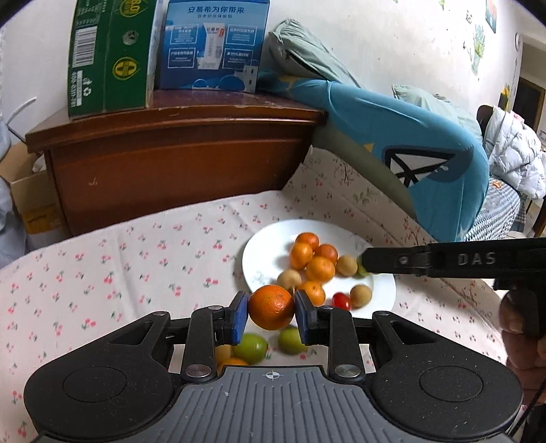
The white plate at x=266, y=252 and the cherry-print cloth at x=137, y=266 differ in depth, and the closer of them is the cherry-print cloth.
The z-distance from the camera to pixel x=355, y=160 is 39 centimetres.
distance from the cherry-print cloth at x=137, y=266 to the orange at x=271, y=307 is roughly 22 centimetres
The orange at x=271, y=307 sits 14 centimetres from the camera.
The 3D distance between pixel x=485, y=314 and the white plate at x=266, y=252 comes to 35 centimetres.
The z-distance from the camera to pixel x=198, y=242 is 34 centimetres.
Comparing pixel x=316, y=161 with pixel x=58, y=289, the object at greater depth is pixel x=316, y=161.
